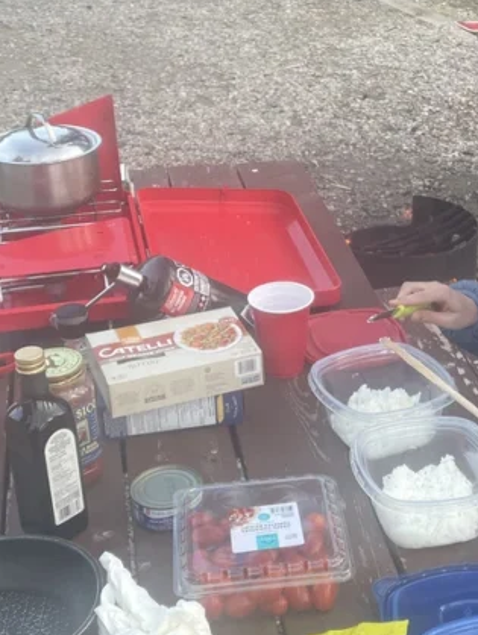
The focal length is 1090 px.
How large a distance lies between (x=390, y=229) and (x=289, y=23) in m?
3.92

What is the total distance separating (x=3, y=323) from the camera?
7.63 ft

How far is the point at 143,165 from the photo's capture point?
17.4 feet

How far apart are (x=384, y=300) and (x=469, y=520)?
3.35ft

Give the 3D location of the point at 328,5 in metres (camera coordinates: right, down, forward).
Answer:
(0.64, -2.21, 7.64)

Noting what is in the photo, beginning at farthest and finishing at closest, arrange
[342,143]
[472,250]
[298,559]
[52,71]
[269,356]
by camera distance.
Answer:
[52,71], [342,143], [472,250], [269,356], [298,559]

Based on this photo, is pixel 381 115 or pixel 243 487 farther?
pixel 381 115

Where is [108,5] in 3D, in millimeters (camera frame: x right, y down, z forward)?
(-921, -2235, 7894)

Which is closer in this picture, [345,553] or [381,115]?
[345,553]

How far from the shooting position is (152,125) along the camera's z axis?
5.80 meters

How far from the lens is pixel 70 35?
7.29m

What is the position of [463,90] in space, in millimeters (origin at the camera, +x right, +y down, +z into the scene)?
(1274, -1293, 6066)

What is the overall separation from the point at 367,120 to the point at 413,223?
207cm

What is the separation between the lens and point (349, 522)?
1.83m

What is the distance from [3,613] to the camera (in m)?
1.67

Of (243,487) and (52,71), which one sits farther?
(52,71)

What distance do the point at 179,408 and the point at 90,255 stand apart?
0.47m

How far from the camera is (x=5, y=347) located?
7.70 feet

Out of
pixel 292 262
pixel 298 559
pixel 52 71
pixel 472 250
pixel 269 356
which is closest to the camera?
pixel 298 559

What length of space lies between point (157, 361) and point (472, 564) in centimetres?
72

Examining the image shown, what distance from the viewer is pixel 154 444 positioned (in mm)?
2088

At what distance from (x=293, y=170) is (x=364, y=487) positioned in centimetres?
155

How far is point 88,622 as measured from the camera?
1571mm
